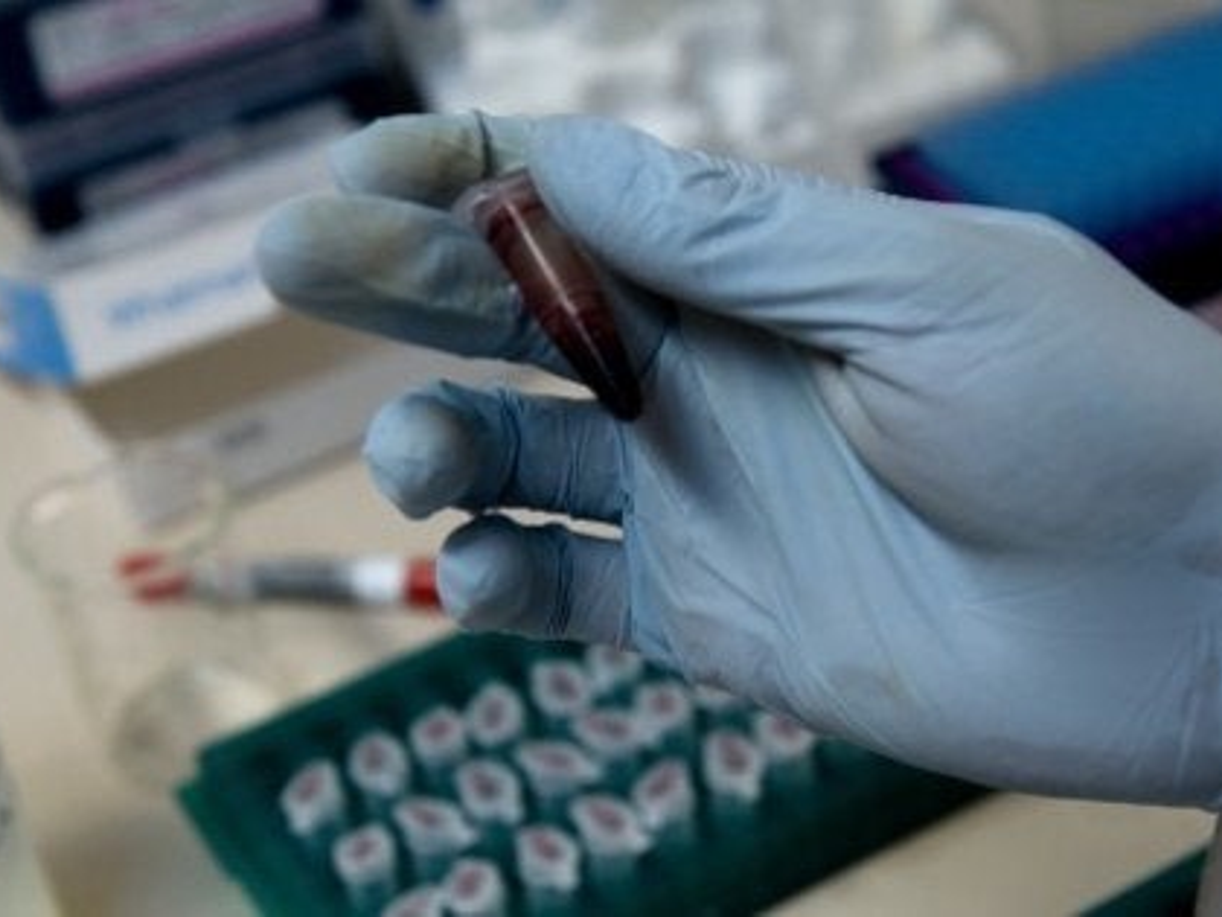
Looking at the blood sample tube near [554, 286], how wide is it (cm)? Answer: 1.2 cm
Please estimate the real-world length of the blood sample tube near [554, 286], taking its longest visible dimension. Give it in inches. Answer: 1.7 in
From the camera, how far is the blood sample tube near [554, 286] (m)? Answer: 0.546 m
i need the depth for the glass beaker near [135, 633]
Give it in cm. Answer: 73.3 cm
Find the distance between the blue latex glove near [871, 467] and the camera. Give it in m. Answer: 0.561 m
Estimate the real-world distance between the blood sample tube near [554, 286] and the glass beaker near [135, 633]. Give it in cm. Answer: 21.8 cm
